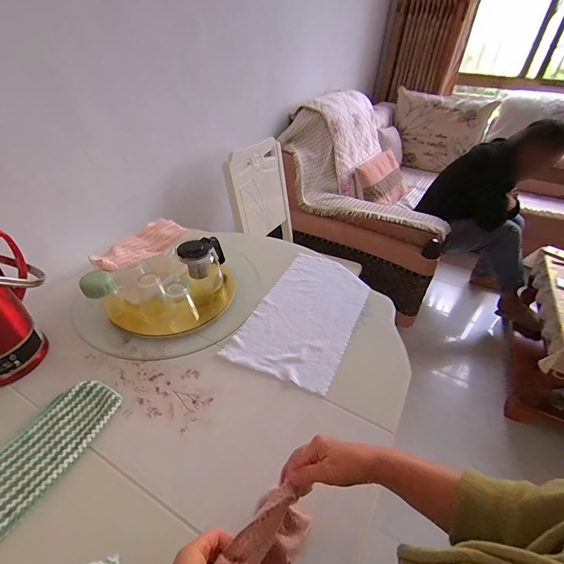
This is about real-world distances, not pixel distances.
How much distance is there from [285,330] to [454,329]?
6.132ft

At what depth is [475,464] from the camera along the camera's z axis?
51.96 inches

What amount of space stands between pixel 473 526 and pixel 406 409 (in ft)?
4.057

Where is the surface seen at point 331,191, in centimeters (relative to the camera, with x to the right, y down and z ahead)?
(27.8, -50.8, 177.8)

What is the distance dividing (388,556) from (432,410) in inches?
38.20

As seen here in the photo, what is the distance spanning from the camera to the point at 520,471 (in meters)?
1.249

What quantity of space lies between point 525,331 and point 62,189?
213.2 centimetres

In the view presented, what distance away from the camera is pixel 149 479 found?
1.721 feet

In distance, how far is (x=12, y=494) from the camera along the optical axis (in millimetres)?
491

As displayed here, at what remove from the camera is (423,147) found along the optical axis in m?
2.407

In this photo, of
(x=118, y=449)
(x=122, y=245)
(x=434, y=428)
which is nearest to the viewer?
(x=118, y=449)

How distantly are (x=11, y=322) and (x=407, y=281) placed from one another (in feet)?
4.872

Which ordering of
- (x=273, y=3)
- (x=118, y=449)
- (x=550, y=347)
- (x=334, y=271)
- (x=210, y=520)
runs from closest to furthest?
1. (x=210, y=520)
2. (x=118, y=449)
3. (x=334, y=271)
4. (x=550, y=347)
5. (x=273, y=3)

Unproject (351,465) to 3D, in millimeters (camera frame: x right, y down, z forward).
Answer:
(82, 215, 371)

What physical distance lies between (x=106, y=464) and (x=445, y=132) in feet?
8.992

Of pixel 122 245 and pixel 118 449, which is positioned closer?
pixel 118 449

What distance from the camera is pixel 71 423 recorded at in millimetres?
579

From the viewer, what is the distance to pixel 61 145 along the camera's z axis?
2.799 feet

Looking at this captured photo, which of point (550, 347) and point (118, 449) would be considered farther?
point (550, 347)

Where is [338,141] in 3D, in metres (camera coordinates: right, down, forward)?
(0.300, -0.745, 1.672)

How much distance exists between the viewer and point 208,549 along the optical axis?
33.1 centimetres

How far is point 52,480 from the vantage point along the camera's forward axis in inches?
20.23

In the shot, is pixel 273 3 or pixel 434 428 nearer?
pixel 434 428
